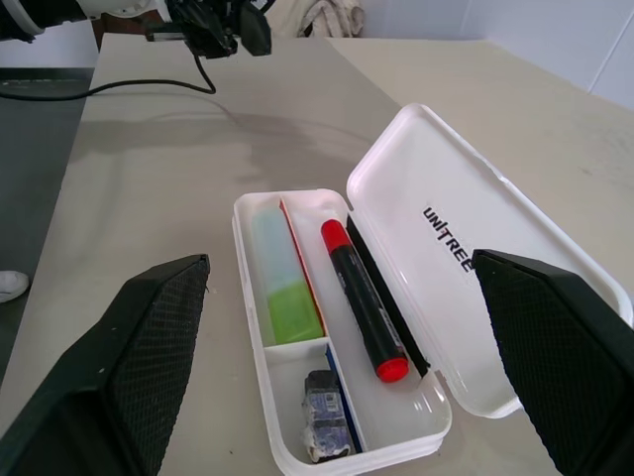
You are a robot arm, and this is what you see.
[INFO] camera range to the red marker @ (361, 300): 24 centimeters
